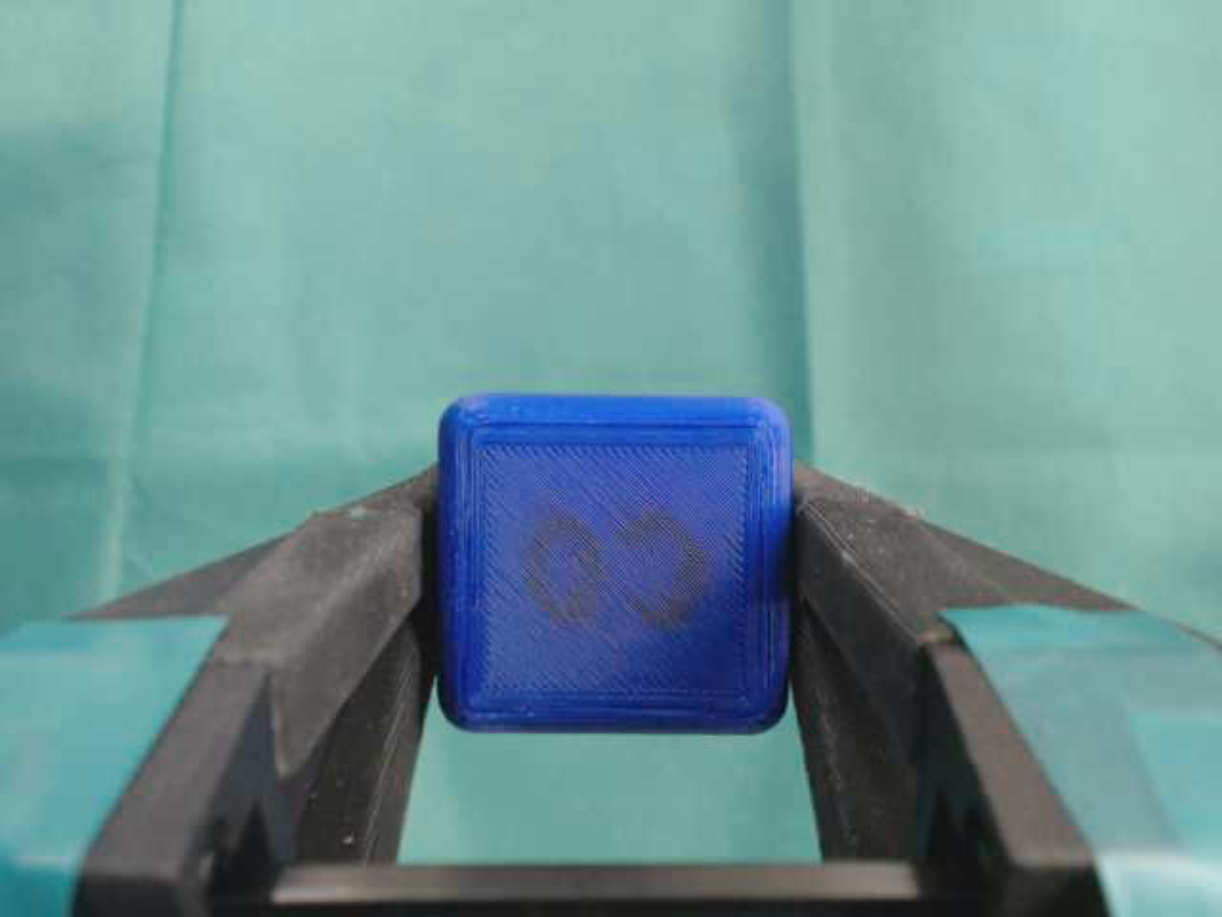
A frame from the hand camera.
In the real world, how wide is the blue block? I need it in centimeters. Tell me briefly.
The blue block measures 4.0cm across.
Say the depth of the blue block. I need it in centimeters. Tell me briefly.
The blue block sits 13.9cm from the camera.
